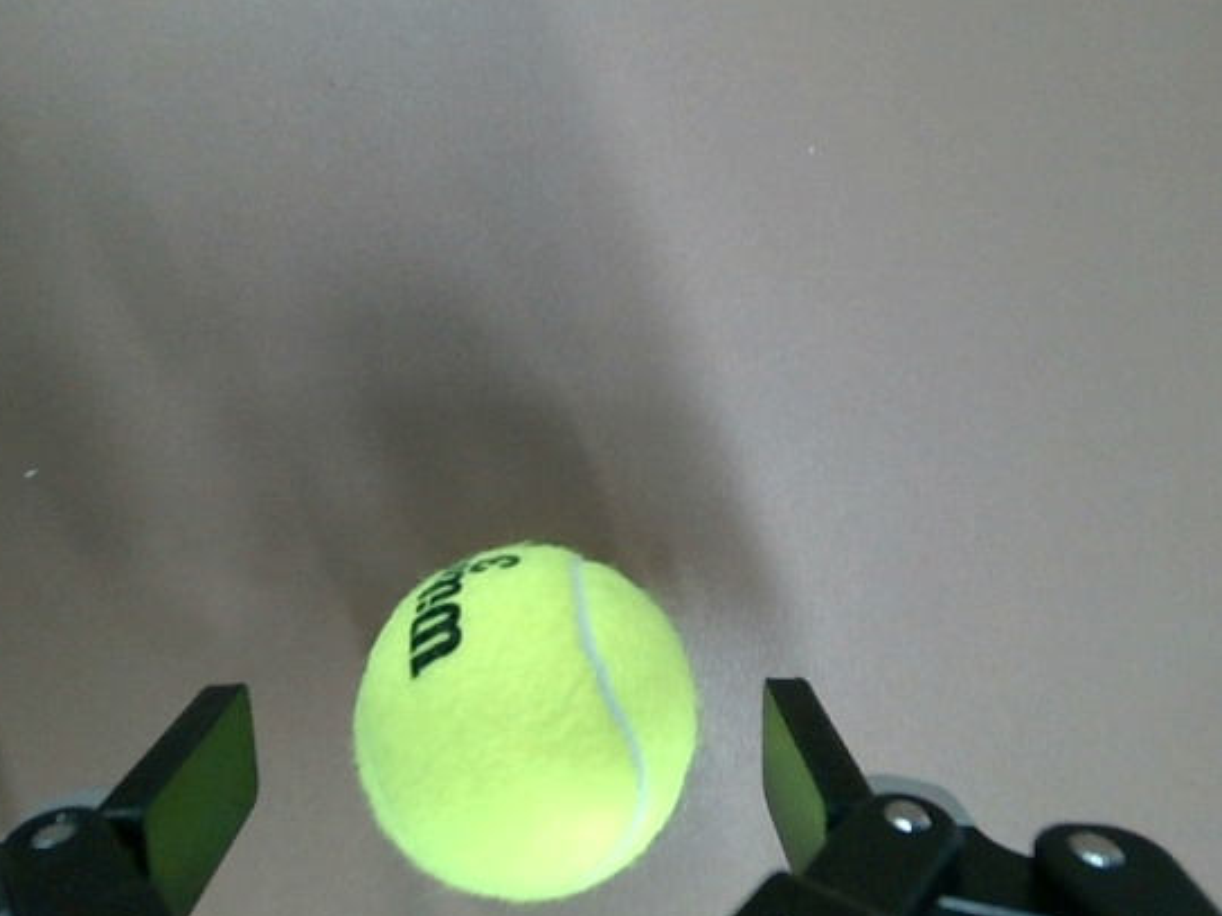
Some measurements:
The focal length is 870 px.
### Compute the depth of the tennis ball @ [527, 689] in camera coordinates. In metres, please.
0.148 m

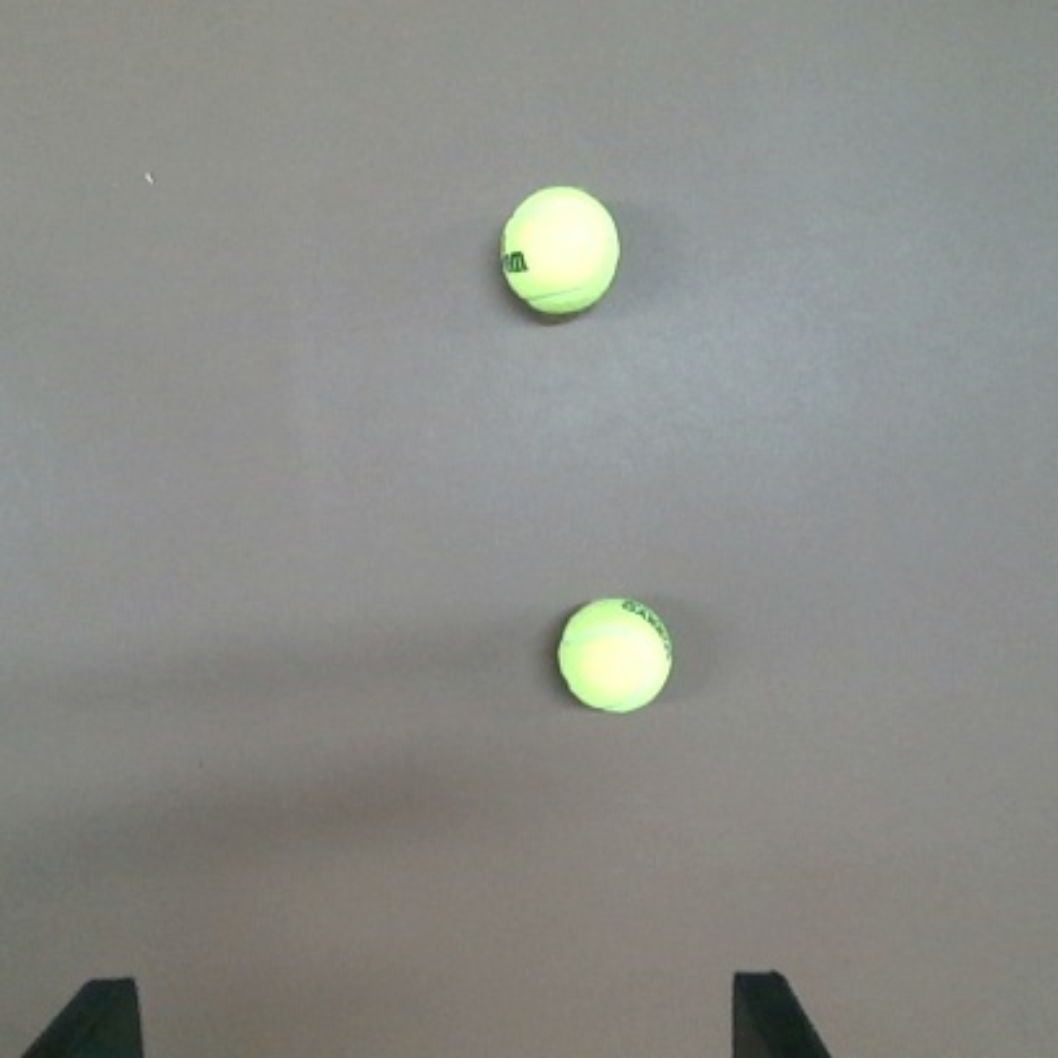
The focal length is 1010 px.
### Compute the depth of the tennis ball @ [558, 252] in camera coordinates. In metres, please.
0.549 m

